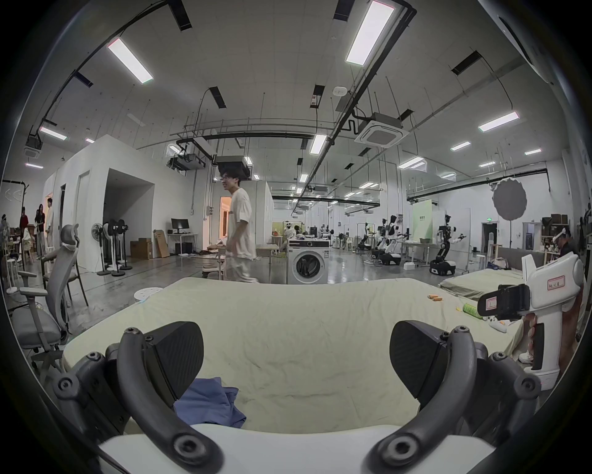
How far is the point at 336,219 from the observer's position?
901.4cm

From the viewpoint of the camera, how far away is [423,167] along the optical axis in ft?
24.58

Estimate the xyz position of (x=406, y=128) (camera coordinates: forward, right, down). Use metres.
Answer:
(5.247, 4.473, -4.424)

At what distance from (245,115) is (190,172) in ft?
10.53

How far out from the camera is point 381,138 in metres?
3.51

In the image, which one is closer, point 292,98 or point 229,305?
point 229,305

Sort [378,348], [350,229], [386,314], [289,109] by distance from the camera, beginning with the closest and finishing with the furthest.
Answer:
1. [378,348]
2. [386,314]
3. [289,109]
4. [350,229]

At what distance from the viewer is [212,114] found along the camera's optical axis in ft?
16.90

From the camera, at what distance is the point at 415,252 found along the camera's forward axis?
565.5 centimetres

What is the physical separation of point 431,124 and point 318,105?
15.011 ft

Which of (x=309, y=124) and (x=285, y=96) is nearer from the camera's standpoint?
(x=285, y=96)

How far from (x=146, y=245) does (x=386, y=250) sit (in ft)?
24.38

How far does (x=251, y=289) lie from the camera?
1.14 metres

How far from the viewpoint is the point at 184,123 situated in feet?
17.26

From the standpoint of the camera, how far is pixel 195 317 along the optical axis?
65.7 centimetres

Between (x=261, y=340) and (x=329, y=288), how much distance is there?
2.451 feet

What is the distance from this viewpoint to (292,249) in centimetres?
246.4

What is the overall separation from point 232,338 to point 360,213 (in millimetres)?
9476

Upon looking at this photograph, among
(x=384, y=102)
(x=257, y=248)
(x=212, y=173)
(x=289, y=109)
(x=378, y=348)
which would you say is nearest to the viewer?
(x=378, y=348)

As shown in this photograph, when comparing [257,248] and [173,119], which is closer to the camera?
[257,248]

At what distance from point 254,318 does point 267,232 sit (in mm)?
7155

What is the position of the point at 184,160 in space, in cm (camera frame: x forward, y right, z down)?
(511.3, -405.1, -278.5)

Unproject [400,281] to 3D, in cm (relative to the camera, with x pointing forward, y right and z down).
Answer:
(131.8, 90.0, 38.4)
